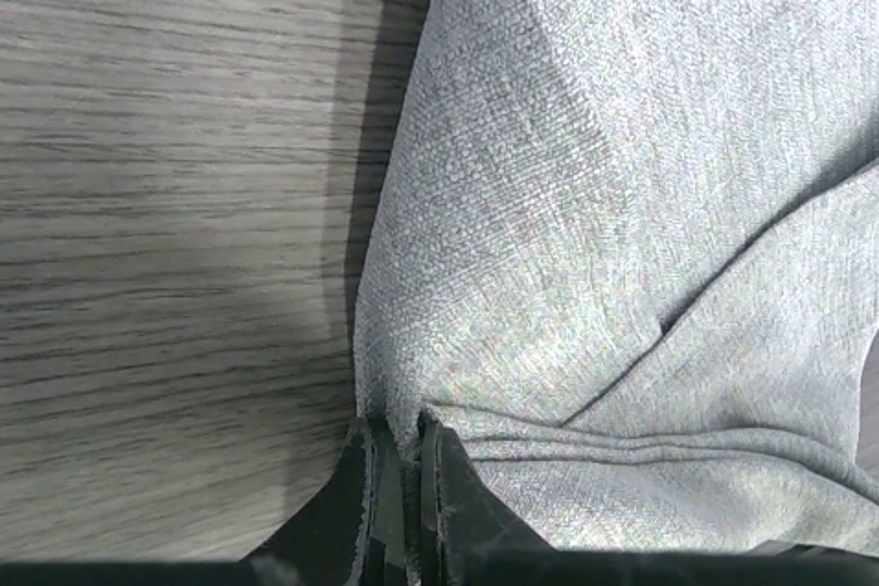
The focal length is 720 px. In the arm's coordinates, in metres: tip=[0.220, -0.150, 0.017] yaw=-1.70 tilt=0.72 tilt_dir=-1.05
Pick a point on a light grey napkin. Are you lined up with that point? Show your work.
Light grey napkin: pixel (694, 127)
Spot straight below the gripper: (391, 422)
Error right in the picture ~ 0.087 m
Error up in the picture ~ 0.053 m
Picture right, in the arm's axes = (cos(yaw), sin(yaw)) = (cos(-1.70), sin(-1.70)) = (-0.129, -0.992)
Picture up, in the arm's axes = (-sin(yaw), cos(yaw)) = (0.992, -0.129)
Move = error right * picture right + error up * picture up = 0.087 * (-0.129, -0.992) + 0.053 * (0.992, -0.129) = (0.041, -0.093) m
Target = tip + move = (0.220, -0.150) + (0.041, -0.093) = (0.261, -0.243) m
Length of the move = sqrt(0.041**2 + (-0.093)**2) = 0.102 m
Lined up (within 0.02 m)? 0.102 >= 0.02, so no
